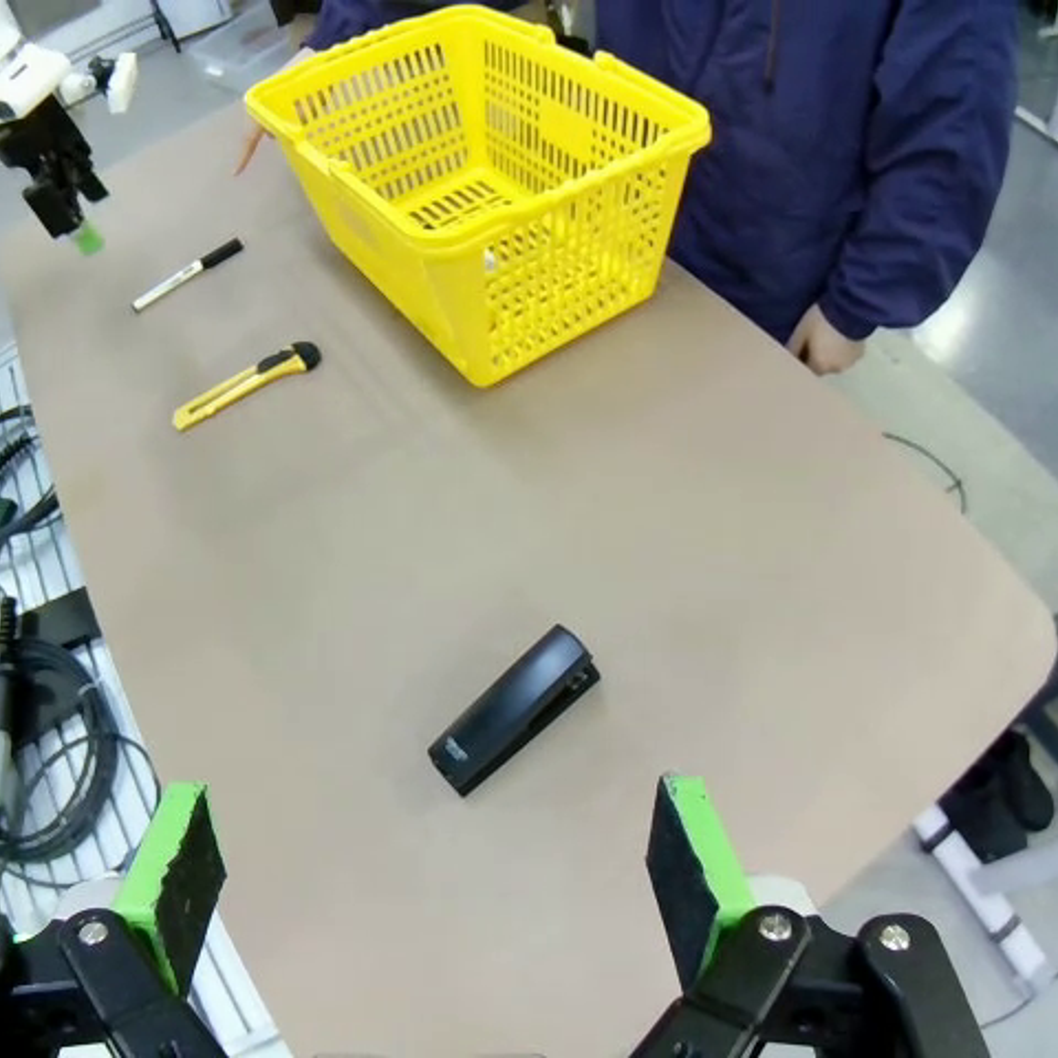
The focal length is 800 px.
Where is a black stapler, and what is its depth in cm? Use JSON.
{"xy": [514, 706], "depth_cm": 45.9}
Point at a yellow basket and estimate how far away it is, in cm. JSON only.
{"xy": [492, 177], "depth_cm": 78.6}
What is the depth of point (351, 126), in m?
0.71
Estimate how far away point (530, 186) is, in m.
0.75
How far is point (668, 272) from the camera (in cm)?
68.5
